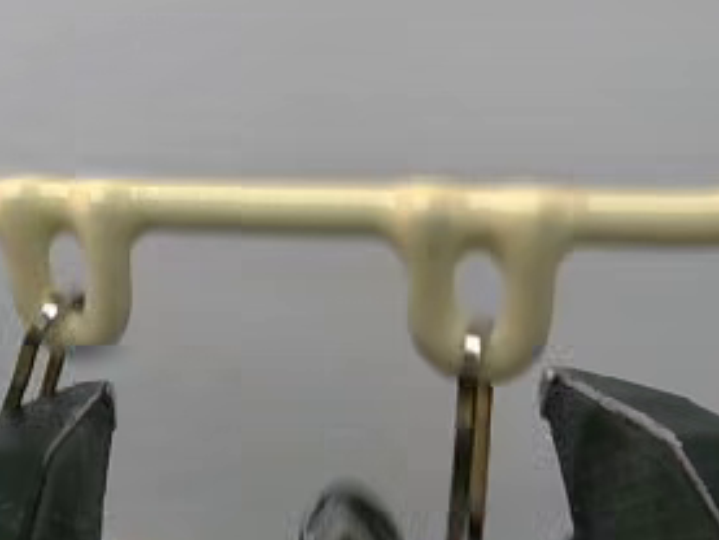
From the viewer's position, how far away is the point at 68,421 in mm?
88

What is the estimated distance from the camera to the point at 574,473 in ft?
0.34

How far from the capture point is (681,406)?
91mm

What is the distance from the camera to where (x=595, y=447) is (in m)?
0.10
